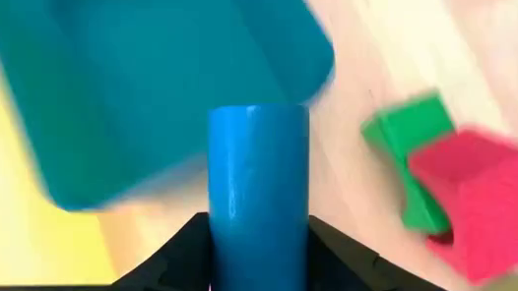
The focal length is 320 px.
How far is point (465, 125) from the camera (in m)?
0.175
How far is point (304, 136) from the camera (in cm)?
8.0
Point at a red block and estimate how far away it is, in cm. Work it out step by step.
Location: (472, 167)
Edge pixels: (462, 131), (496, 276)
Apparent span = √((496 - 462)² + (276 - 131)²) = 149 px
Actual span ≈ 6.3 cm
Distance = focal length × actual span / apparent span = 320 × 6.3 / 149 = 13.5 cm
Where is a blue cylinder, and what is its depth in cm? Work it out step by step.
Location: (257, 133)
Edge pixels: (210, 218), (307, 218)
Apparent span = 307 - 210 = 97 px
Actual span ≈ 2.5 cm
Distance = focal length × actual span / apparent span = 320 × 2.5 / 97 = 8.2 cm
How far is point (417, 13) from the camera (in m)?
0.186
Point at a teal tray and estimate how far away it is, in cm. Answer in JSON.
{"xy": [121, 63], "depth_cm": 20.8}
